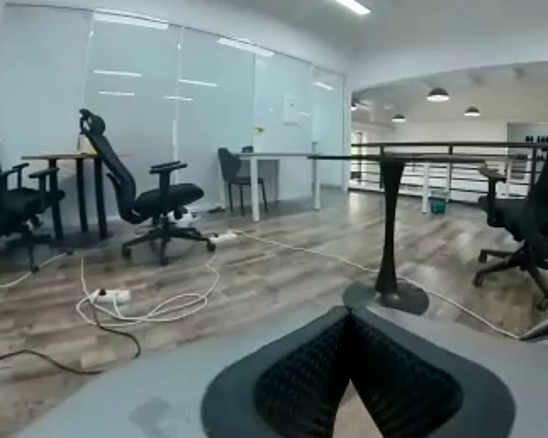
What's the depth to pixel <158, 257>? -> Around 1.86 meters
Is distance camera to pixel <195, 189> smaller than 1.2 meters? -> No
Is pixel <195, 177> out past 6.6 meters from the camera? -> No
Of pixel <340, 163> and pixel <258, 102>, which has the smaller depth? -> Pixel <258, 102>
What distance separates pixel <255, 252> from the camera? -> Around 1.93 meters
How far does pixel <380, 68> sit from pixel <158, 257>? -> Around 4.43 meters
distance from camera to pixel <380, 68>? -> Around 3.82 meters
